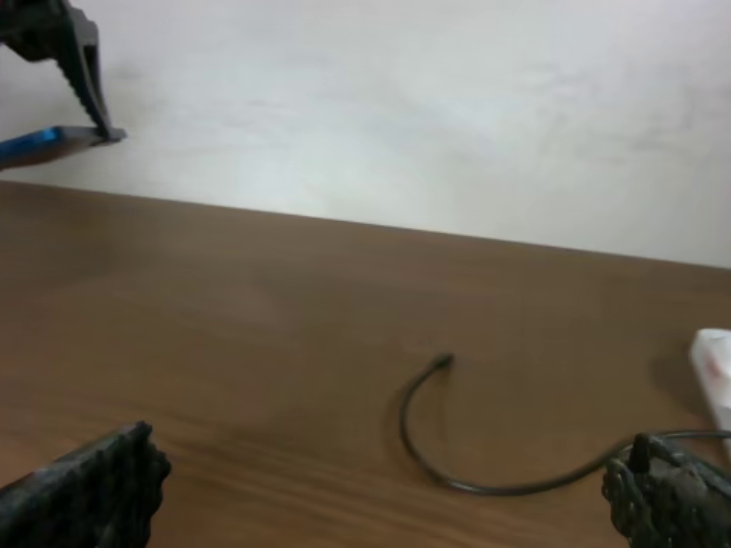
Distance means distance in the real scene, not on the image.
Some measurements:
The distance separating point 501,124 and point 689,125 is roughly 19 cm.
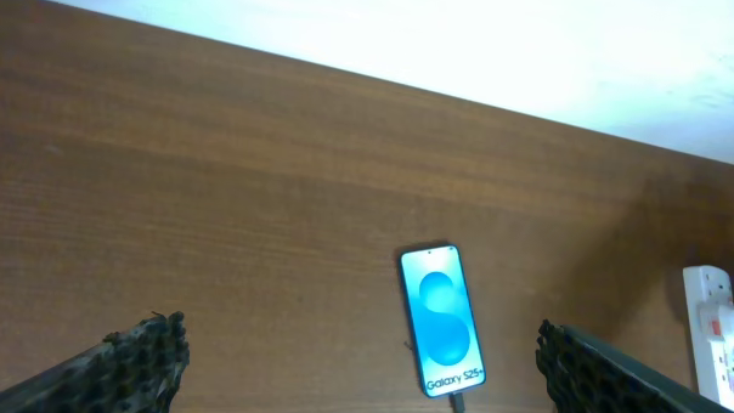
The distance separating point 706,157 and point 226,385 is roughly 80 cm.
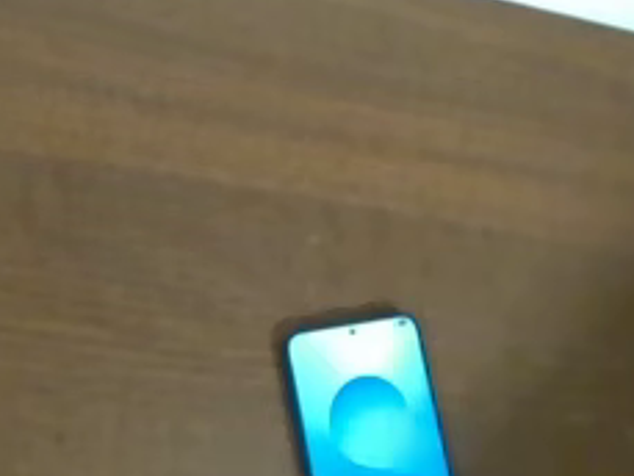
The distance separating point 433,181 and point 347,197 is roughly 6 cm.
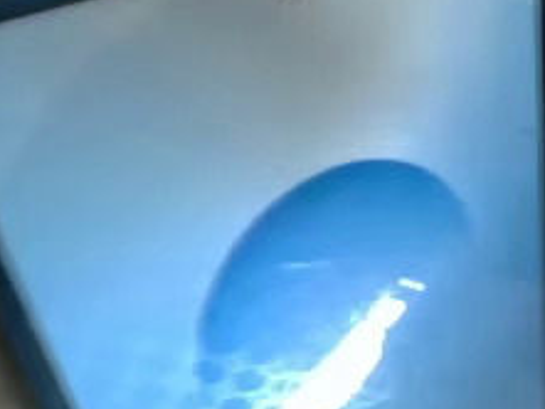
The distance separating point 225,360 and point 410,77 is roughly 4 cm.
